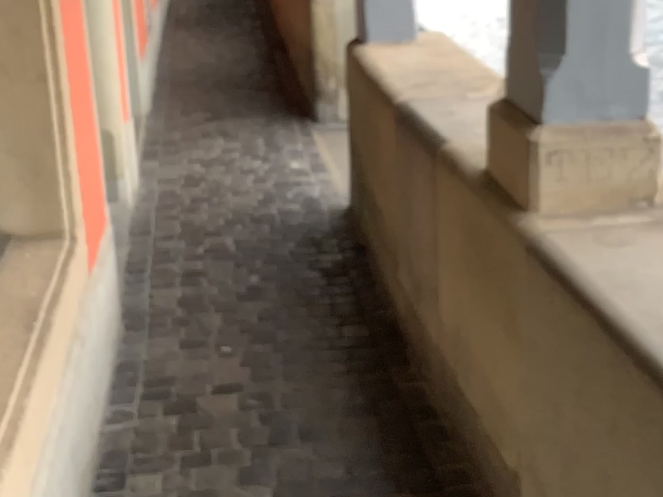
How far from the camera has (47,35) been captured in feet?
9.07

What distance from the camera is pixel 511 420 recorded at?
245cm

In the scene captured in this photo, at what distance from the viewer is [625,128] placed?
7.88 feet

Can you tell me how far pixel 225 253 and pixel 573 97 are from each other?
2.29 metres

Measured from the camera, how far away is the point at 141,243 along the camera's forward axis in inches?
179

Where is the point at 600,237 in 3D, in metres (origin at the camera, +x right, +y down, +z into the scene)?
(0.53, -0.02, 2.24)

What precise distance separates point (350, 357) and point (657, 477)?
5.98 feet

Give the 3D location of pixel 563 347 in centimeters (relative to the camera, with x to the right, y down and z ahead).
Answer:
(42, 18, 207)

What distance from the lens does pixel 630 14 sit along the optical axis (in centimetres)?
233

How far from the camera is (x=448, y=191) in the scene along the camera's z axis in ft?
9.50

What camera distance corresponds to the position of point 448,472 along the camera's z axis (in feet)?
9.35

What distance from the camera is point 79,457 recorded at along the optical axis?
2620 millimetres

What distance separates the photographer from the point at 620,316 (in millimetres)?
1884

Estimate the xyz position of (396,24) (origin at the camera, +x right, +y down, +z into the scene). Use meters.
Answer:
(0.26, -0.90, 4.45)
